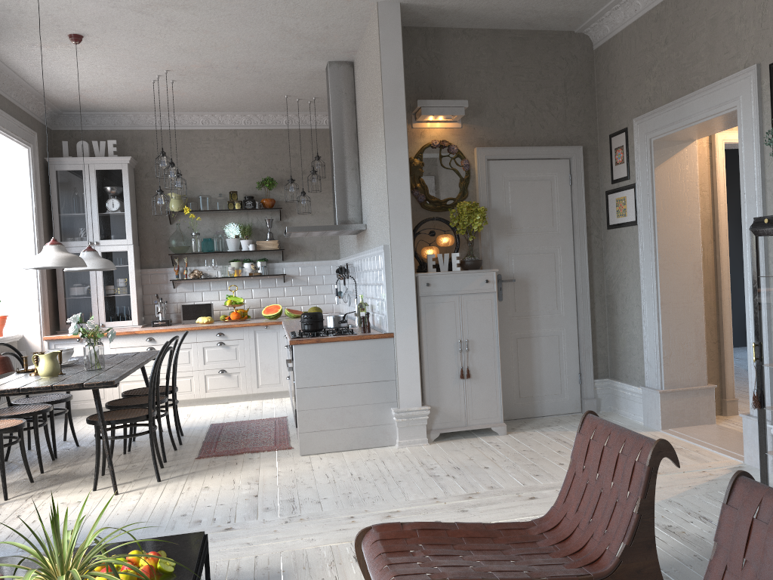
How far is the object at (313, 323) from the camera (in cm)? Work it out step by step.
Opposite edges: (300, 322), (323, 322)
Physical span ≈ 17.5 cm
Span in pixels = 323 − 300 = 23 px
Focal length ≈ 670 px
Distance from the camera = focal length × physical span ÷ span in pixels = 670 × 17.5 ÷ 23 = 509.8 cm
